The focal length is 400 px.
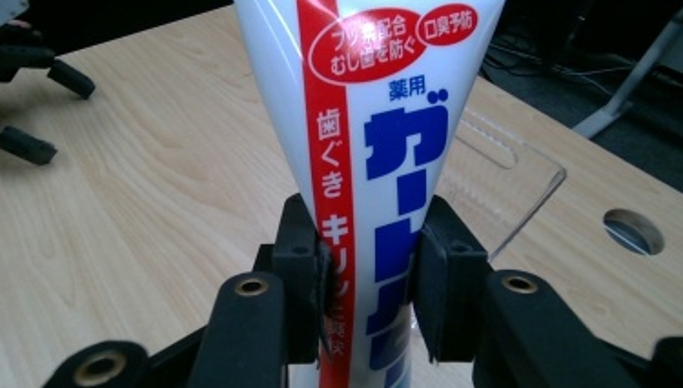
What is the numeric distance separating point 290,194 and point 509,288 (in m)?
0.289

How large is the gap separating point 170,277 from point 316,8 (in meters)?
0.272

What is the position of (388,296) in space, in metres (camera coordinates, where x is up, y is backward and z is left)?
(-0.022, -0.087, -0.010)

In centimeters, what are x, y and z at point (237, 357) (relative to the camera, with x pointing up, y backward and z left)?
(-2.2, -5.2, 1.4)

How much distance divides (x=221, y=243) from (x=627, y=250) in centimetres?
33.7

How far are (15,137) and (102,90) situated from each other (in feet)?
0.396

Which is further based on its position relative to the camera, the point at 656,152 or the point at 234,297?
the point at 656,152

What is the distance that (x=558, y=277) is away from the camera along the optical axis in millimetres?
316

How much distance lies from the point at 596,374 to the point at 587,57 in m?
2.093

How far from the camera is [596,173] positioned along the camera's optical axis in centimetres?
39.6

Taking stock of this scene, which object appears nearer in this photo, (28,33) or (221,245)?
(221,245)

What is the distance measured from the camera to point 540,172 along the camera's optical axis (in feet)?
0.838

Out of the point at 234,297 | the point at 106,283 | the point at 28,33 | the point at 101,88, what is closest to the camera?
the point at 234,297

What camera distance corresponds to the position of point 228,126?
1.293 ft

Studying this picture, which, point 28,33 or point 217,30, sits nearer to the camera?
point 28,33

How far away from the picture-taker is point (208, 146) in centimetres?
37.5

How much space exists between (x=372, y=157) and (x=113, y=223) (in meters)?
0.306

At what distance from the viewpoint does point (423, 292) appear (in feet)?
0.275

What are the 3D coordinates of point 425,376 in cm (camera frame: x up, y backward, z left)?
(-11.9, -25.9, -5.5)

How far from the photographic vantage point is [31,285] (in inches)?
10.77

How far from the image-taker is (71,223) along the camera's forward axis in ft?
1.011

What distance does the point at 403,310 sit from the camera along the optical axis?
0.300 ft

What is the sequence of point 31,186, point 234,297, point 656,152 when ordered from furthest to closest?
point 656,152, point 31,186, point 234,297
